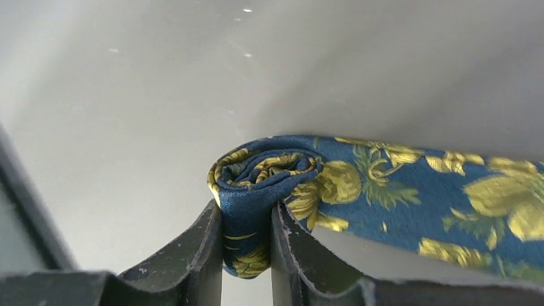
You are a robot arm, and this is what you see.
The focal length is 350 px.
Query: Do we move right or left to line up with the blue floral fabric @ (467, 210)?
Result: Right.
